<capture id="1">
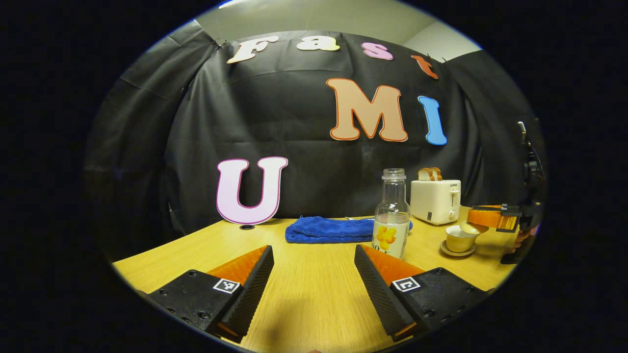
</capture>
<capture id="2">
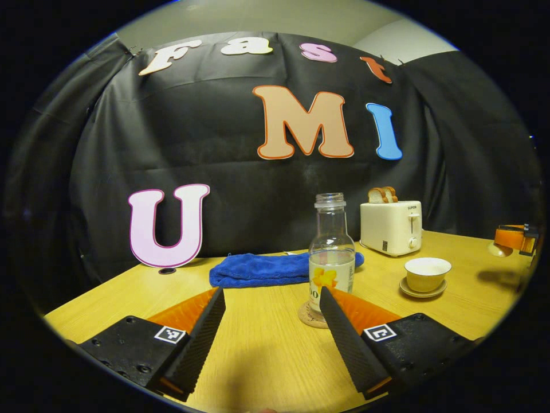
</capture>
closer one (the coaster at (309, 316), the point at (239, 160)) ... the coaster at (309, 316)
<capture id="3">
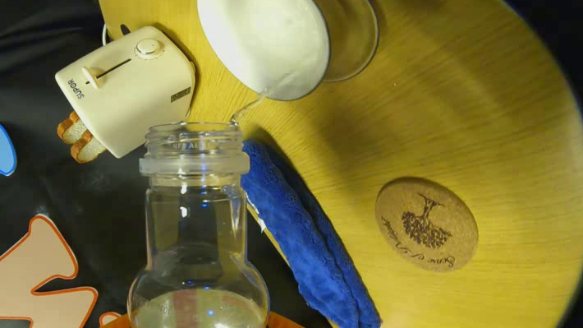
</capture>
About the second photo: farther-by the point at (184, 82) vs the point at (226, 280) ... 18 centimeters
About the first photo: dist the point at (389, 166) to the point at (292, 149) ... 44 centimeters
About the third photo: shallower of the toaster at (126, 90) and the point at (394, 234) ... the point at (394, 234)
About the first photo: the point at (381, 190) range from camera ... 68 centimeters
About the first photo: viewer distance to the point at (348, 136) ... 62 centimeters
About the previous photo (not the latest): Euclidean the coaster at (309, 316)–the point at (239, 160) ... 56 centimeters
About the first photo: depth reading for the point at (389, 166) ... 67 centimeters
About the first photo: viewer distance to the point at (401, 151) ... 66 centimeters
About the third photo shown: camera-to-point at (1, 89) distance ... 35 centimeters
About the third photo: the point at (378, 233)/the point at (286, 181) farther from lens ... the point at (286, 181)
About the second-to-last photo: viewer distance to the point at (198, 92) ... 56 centimeters
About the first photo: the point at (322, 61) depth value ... 60 centimeters
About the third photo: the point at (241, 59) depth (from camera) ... 18 centimeters
